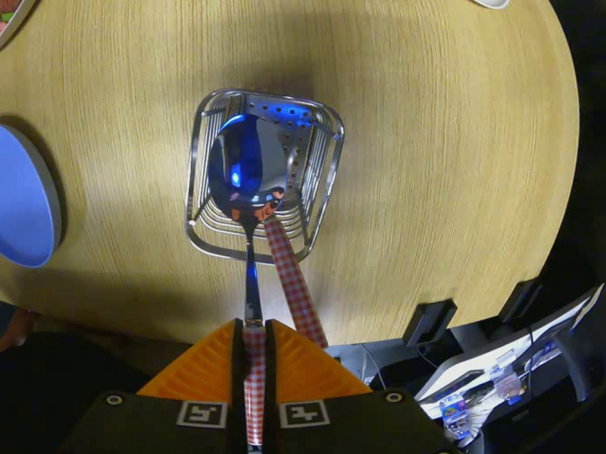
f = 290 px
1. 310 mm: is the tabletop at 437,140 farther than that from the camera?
Nope.
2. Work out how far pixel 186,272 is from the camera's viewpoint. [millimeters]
299 mm.
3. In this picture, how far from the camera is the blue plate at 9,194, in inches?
9.0 in.
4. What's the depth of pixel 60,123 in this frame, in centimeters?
20.2 cm.
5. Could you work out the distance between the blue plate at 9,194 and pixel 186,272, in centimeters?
26.4 cm.
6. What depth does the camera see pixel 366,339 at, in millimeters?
370 mm.
